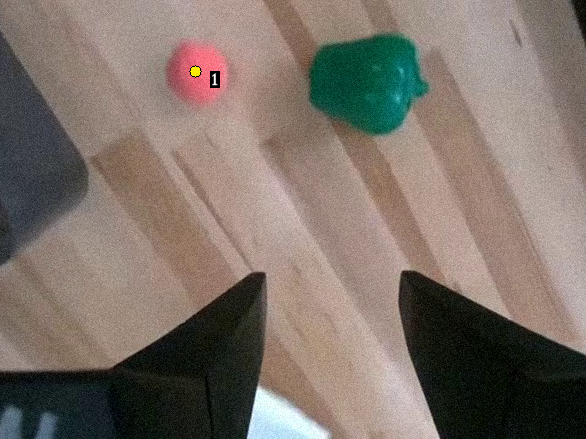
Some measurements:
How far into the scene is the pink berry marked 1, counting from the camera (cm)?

20 cm.

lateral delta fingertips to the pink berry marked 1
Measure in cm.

Left 6 cm.

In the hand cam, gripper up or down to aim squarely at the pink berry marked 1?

Up.

